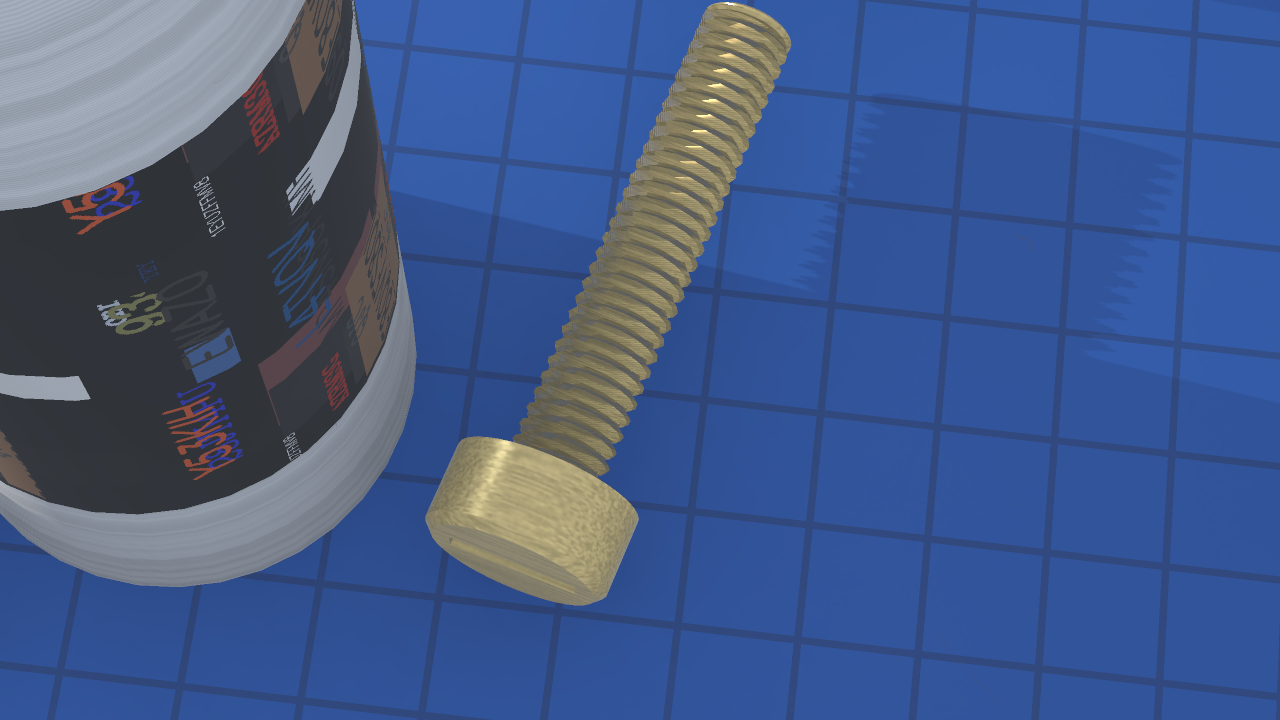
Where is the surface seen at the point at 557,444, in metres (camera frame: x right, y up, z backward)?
(-0.013, -0.013, -0.418)

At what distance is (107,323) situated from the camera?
1.069 feet

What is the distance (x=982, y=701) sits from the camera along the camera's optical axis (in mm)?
428

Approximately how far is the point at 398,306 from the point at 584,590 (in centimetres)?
5.1

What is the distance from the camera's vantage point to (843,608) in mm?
433

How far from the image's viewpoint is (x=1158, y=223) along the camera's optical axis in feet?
1.496

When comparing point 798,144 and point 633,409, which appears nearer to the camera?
point 633,409

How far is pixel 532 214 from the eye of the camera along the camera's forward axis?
45.5 centimetres

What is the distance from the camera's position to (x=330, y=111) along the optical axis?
12.89 inches

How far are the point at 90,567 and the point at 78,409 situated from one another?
0.083 metres

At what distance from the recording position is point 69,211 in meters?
0.295

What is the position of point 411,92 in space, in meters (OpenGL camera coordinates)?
(-0.039, 0.045, -0.463)

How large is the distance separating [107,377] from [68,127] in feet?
0.228

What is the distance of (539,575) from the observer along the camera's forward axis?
1.378 feet

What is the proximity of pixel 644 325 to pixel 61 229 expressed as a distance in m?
0.143

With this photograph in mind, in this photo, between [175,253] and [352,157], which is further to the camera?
[352,157]

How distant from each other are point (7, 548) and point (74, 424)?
8.4 cm

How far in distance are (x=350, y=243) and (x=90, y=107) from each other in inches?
3.44

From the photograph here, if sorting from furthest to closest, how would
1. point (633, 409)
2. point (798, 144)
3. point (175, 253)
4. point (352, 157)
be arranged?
1. point (798, 144)
2. point (633, 409)
3. point (352, 157)
4. point (175, 253)

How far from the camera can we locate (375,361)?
1.321 ft

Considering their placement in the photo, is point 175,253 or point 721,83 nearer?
point 175,253

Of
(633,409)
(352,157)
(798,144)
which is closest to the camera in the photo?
(352,157)

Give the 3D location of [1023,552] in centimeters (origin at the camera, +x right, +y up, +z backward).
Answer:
(6.1, -3.1, -43.6)
